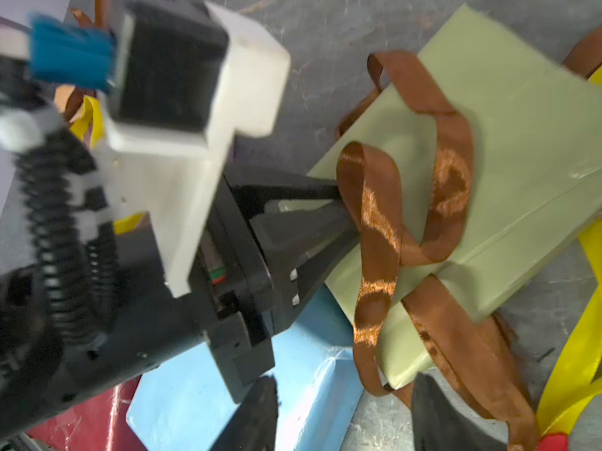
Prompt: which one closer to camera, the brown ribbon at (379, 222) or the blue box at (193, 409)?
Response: The brown ribbon

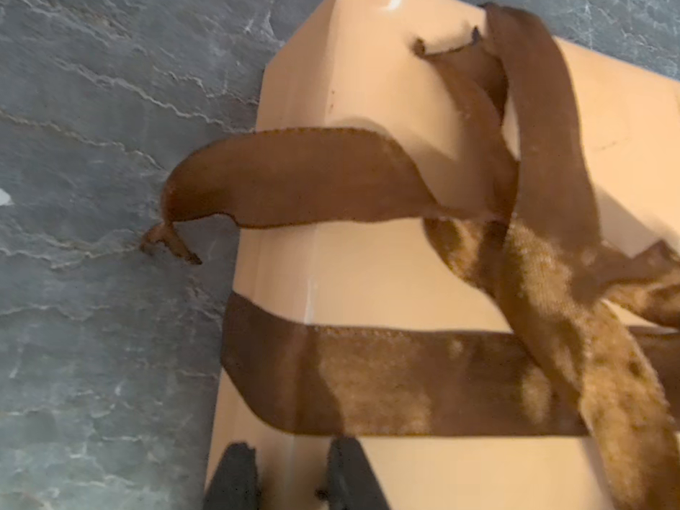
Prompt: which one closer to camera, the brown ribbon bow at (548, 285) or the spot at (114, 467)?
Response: The brown ribbon bow at (548, 285)

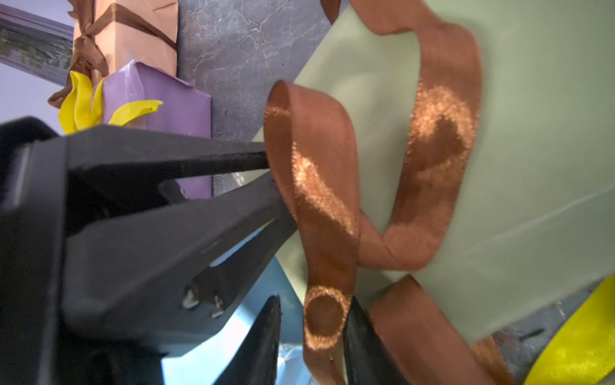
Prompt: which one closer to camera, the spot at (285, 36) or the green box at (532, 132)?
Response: The green box at (532, 132)

